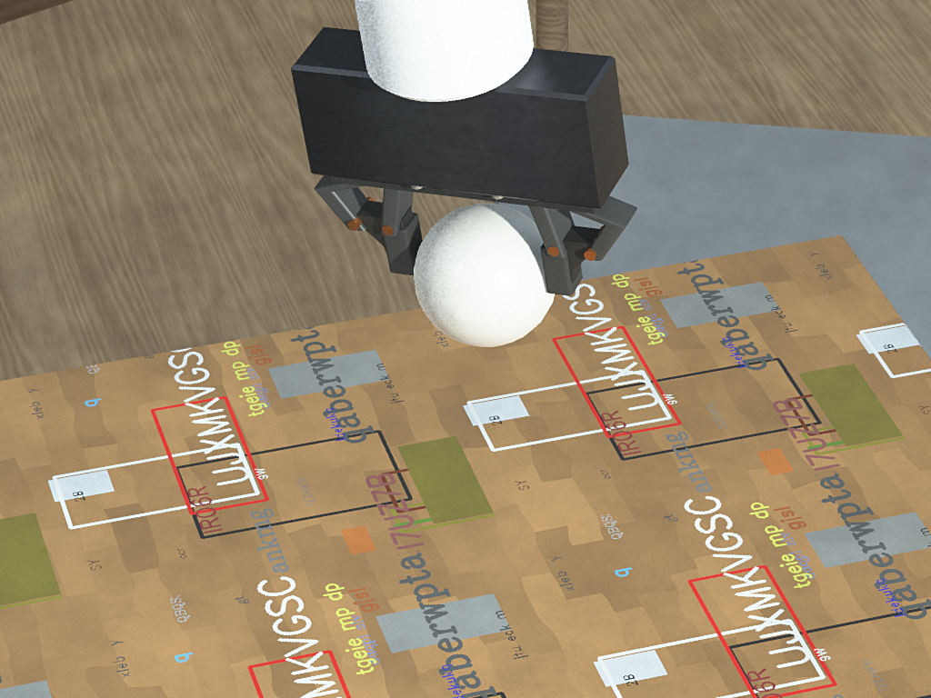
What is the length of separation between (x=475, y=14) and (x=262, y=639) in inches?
20.37

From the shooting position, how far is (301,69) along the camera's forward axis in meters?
1.323

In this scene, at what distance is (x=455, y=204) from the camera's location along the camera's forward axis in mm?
3809

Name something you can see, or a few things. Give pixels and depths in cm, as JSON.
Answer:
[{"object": "ball", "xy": [483, 275], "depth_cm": 134.1}]

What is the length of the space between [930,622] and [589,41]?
8.050 ft

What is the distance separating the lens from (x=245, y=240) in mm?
3753

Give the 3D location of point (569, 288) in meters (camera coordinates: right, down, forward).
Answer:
(0.040, -0.023, 1.348)

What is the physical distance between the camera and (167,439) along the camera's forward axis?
1838 mm

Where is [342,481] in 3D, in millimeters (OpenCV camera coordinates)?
(-64, 69, 1805)

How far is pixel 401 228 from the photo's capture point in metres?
1.365

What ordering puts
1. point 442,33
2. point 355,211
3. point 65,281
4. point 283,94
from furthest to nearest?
1. point 283,94
2. point 65,281
3. point 355,211
4. point 442,33

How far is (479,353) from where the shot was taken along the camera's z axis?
74.85 inches

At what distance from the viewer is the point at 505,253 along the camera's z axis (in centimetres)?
134.3

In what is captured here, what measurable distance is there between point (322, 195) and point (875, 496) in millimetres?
516

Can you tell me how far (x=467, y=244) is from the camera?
1345 mm

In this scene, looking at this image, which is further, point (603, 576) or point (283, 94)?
point (283, 94)

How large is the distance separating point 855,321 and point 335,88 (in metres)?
0.662

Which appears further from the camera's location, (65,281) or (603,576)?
(65,281)
